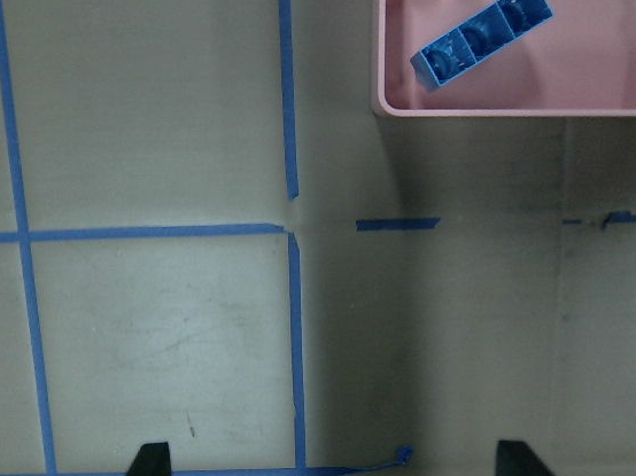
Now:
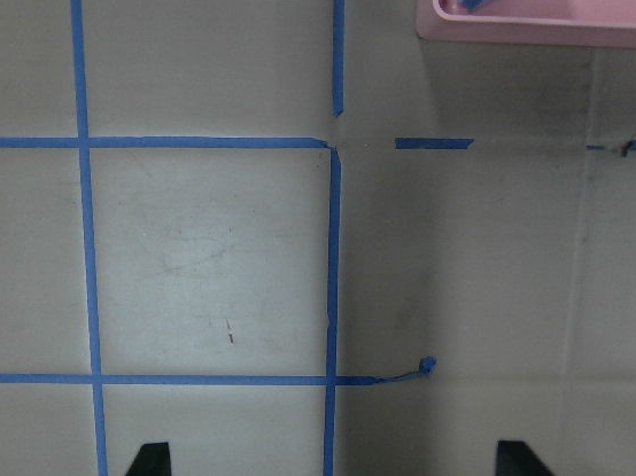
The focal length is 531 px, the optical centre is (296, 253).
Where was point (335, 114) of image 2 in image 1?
[290, 197]
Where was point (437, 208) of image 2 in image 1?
[405, 290]
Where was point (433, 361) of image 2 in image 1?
[409, 450]
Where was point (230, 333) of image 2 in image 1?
[191, 426]
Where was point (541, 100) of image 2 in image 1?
[511, 174]
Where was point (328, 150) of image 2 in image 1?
[285, 235]
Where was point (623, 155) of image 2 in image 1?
[603, 228]
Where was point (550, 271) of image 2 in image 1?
[528, 351]
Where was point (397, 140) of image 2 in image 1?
[358, 222]
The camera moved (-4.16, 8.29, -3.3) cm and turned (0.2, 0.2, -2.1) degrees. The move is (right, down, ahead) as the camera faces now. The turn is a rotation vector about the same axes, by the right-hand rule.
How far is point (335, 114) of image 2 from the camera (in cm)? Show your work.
In image 1: (290, 197)
Lens distortion: small
With the camera's turn undone = (290, 197) rotated by (-0.2, -0.2, 2.1) degrees = (290, 199)
Shift in y = 199 - 114 = 85 px
Pixels from centre = 199 - 253 = -54 px
Depth = (focal length * move down - pixels from centre * move ahead) / shift = (531 * 8.29 - (-54) * (-3.3)) / 85 = (4401.99 - 178.2) / 85 = 4223.79 / 85 = 49.7 cm
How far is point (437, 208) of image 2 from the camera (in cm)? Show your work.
In image 1: (405, 290)
Lens distortion: small
With the camera's turn undone = (405, 290) rotated by (-0.2, -0.2, 2.1) degrees = (402, 296)
Shift in y = 296 - 208 = 88 px
Pixels from centre = 296 - 253 = 43 px
Depth = (focal length * move down - pixels from centre * move ahead) / shift = (531 * 8.29 - 43 * (-3.3)) / 88 = (4401.99 - (-141.9)) / 88 = 4543.89 / 88 = 51.6 cm
